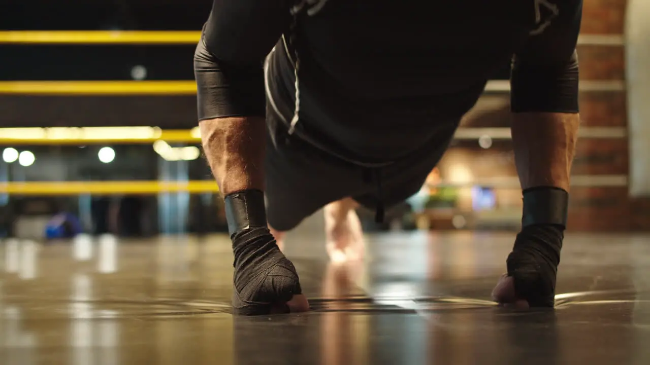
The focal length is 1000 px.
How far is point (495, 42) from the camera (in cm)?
133.8
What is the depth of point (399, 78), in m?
1.380
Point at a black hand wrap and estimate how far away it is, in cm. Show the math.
Position in the image: (257, 258)
Opposite edges: (241, 192), (269, 312)
Apparent size = sqrt((269 - 241)^2 + (312 - 192)^2) = 123 px
True size ≈ 16.5 cm
Distance from the camera = focal length * true size / apparent size = 1000 * 16.5 / 123 = 134.1 cm
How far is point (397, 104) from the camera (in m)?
1.459
